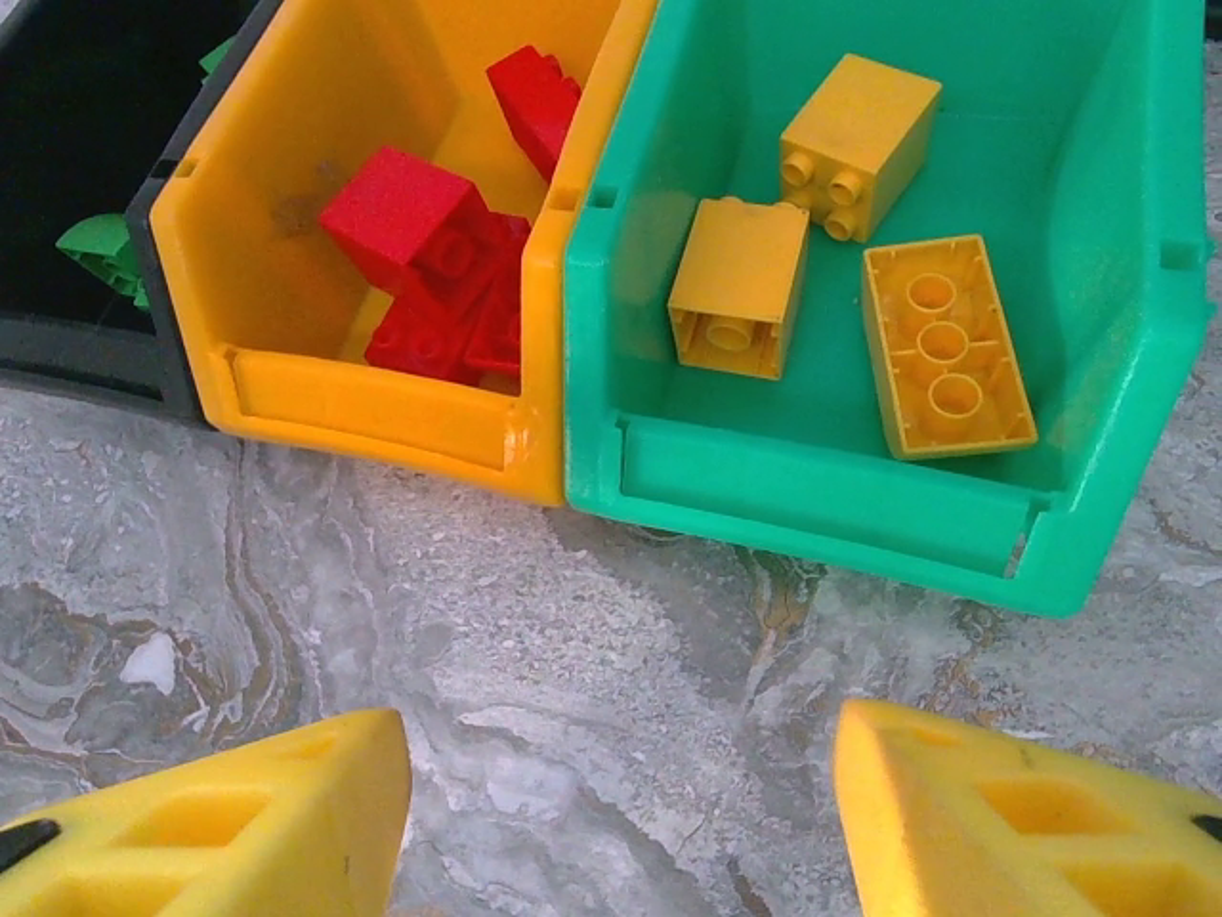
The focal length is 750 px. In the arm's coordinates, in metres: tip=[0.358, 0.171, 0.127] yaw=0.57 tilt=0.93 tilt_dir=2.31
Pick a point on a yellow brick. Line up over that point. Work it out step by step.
Yellow brick: pixel (854, 144)
Spot straight below the gripper: (719, 787)
Error right in the image: about 0.058 m
Error up in the image: about 0.167 m
Image right, in the arm's axes = (cos(yaw), sin(yaw)) = (cos(0.57), sin(0.57)) = (0.842, 0.540)
Image up, in the arm's axes = (-sin(yaw), cos(yaw)) = (-0.540, 0.842)
Move = error right * image right + error up * image up = 0.058 * (0.842, 0.540) + 0.167 * (-0.540, 0.842) = (-0.041, 0.172) m
New position = tip + move = (0.358, 0.171) + (-0.041, 0.172) = (0.317, 0.343) m
Length of the move = sqrt((-0.041)^2 + 0.172^2) = 0.177 m
Lined up to begin with (within 0.02 m)? 0.177 >= 0.02, so no
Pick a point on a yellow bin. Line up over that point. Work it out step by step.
Yellow bin: pixel (350, 77)
Spot straight below the gripper: (719, 787)
Error right in the image: about -0.097 m
Error up in the image: about 0.216 m
Image right, in the arm's axes = (cos(yaw), sin(yaw)) = (cos(0.57), sin(0.57)) = (0.842, 0.540)
Image up, in the arm's axes = (-sin(yaw), cos(yaw)) = (-0.540, 0.842)
Move = error right * image right + error up * image up = -0.097 * (0.842, 0.540) + 0.216 * (-0.540, 0.842) = (-0.198, 0.129) m
New position = tip + move = (0.358, 0.171) + (-0.198, 0.129) = (0.160, 0.300) m
Length of the move = sqrt((-0.198)^2 + 0.129^2) = 0.236 m
Lined up to begin with (within 0.02 m)? 0.236 >= 0.02, so no
